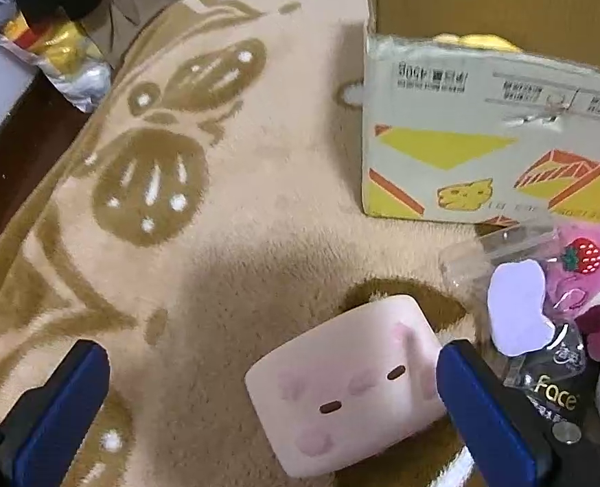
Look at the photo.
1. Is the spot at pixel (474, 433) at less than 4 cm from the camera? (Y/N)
N
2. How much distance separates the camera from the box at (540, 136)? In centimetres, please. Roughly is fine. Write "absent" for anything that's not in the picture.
About 15 cm.
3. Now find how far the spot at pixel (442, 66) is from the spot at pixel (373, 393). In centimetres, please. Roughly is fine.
approx 11 cm
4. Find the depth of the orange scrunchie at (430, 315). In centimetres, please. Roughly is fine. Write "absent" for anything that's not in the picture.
absent
